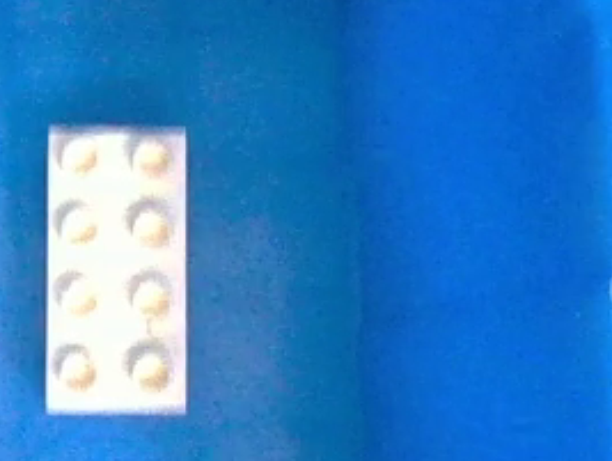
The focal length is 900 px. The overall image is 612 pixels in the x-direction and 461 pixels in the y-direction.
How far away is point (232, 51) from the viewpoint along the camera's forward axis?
231mm

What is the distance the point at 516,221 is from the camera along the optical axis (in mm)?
150

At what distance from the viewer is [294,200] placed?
22.9 cm

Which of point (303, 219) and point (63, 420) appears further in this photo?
point (303, 219)

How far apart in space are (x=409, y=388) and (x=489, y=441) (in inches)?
1.62

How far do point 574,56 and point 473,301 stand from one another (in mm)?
49

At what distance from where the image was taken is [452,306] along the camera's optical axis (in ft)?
0.578

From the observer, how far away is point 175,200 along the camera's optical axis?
20.1 cm

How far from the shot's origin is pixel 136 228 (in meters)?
0.199

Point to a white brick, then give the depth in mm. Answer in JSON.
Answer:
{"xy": [115, 269], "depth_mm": 197}

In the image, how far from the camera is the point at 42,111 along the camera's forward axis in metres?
0.218

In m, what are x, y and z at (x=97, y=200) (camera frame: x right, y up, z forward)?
(-0.047, 0.007, 0.198)

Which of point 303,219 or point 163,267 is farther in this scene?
point 303,219

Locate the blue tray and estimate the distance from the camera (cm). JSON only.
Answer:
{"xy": [484, 246], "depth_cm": 16.3}

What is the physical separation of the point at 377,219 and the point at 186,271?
0.047 meters

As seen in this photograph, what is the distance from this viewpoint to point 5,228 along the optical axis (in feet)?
0.695

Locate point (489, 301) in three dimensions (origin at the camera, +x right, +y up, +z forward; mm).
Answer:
(31, -13, 160)

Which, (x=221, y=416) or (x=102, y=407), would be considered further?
(x=221, y=416)

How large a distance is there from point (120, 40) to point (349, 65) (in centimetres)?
5.8
